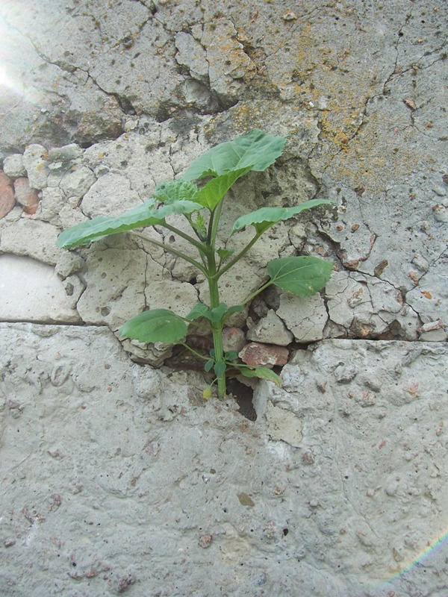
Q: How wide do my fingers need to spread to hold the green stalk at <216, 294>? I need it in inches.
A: 0.4 in
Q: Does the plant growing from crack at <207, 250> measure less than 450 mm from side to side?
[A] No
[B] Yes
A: [B] Yes
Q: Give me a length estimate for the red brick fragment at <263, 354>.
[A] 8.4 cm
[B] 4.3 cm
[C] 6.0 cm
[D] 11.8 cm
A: [C] 6.0 cm
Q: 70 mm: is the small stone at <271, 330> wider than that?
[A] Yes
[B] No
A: [B] No
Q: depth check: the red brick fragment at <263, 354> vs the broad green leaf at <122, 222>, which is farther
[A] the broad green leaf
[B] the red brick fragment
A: [B] the red brick fragment
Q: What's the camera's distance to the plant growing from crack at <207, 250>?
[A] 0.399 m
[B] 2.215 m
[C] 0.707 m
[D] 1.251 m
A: [C] 0.707 m
